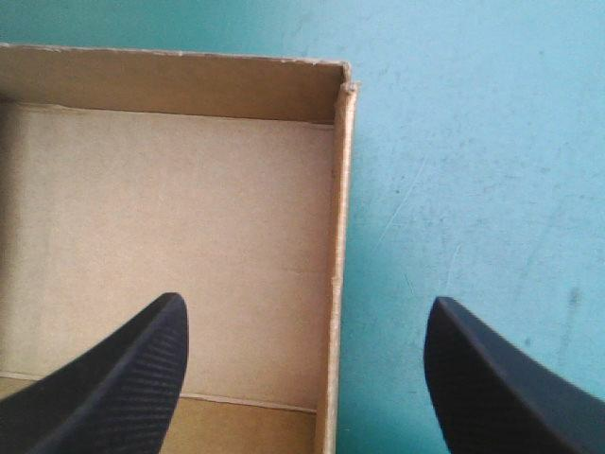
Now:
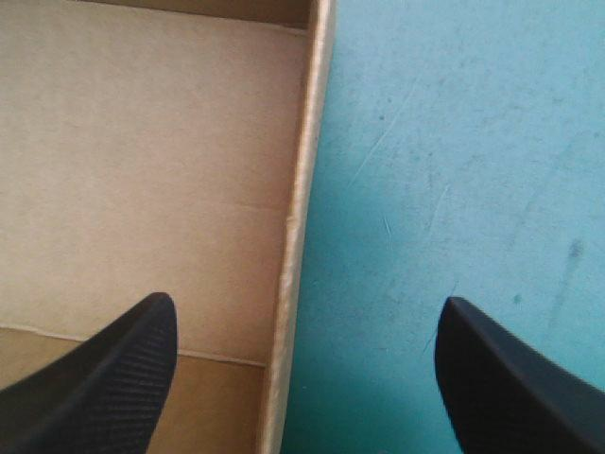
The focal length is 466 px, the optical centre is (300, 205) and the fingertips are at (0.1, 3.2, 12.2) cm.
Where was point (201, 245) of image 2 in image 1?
[253, 306]
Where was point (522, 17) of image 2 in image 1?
[509, 102]
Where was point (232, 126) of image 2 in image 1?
[273, 205]
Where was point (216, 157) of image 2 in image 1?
[261, 231]
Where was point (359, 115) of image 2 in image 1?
[378, 190]
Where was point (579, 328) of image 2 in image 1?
[585, 366]
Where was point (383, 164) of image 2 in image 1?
[401, 230]
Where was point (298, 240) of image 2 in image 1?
[340, 295]
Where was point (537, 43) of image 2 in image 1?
[523, 123]
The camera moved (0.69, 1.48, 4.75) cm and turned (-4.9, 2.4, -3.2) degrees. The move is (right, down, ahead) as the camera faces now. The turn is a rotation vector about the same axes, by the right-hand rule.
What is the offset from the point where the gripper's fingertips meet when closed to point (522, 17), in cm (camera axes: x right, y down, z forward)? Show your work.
Match in image 1: (509, 102)
Lens distortion: small
Without the rotation = (509, 102) rotated by (4.9, -2.4, 3.2) degrees = (497, 73)
Disparity in y = 73 − 17 = 56 px
Pixels from centre = 73 − 205 = -132 px
Depth = (focal length × move down − pixels from centre × move ahead) ÷ disparity = (466 × 1.48 − (-132) × 4.75) ÷ 56 = (689.68 − (-627)) ÷ 56 = 1316.68 ÷ 56 = 23.5 cm
Right of the camera ≈ 11.1 cm
Down from the camera ≈ -9.4 cm
Offset = (right, down, depth) − fingertips = (11.1, -9.4, 23.5) − (0.1, 3.2, 12.2) = (11.0, -12.6, 11.3) cm
Would the fingertips close on that exact spot? no
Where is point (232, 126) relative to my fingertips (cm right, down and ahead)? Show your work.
Match in image 1: (273, 205)
Lens distortion: small
Without the rotation = (273, 205) rotated by (4.9, -2.4, 3.2) degrees = (254, 163)
Disparity in y = 163 − 126 = 37 px
Pixels from centre = 163 − 205 = -42 px
Depth = (focal length × move down − pixels from centre × move ahead) ÷ disparity = (466 × 1.48 − (-42) × 4.75) ÷ 37 = (689.68 − (-199.5)) ÷ 37 = 889.18 ÷ 37 = 24.0 cm
Right of the camera = (x − centre x) × depth ÷ focal length = (232 − 300) × 24.0 ÷ 466 = -3.5 cm
Down from the camera = (y − centre y) × depth ÷ focal length = (126 − 205) × 24.0 ÷ 466 = -4.1 cm
Offset = (right, down, depth) − fingertips = (-3.5, -4.1, 24.0) − (0.1, 3.2, 12.2) = (-3.6, -7.3, 11.8) cm
Would the fingertips close on that exact spot? no
